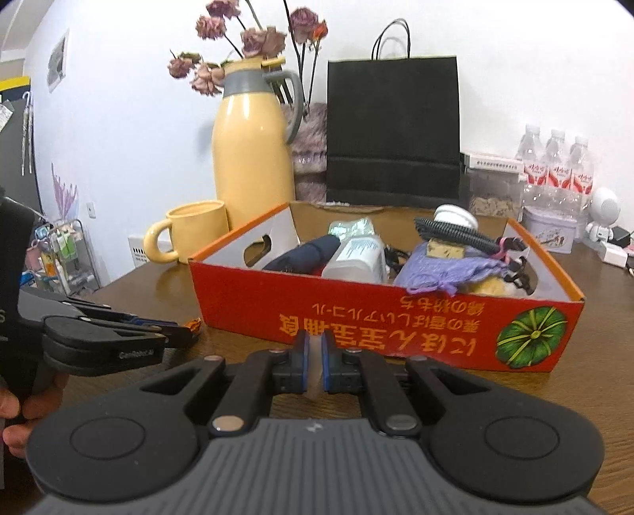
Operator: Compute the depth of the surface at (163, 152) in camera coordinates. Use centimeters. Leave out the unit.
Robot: 86.1
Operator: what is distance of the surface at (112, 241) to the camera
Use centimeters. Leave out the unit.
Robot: 121.4
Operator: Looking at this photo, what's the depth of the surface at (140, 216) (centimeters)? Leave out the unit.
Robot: 104.0
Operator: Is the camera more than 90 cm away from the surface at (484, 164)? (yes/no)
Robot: No.
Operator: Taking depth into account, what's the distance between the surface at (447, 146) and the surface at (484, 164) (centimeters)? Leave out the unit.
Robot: 8.1
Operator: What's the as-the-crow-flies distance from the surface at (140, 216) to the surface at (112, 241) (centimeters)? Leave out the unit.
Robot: 35.1
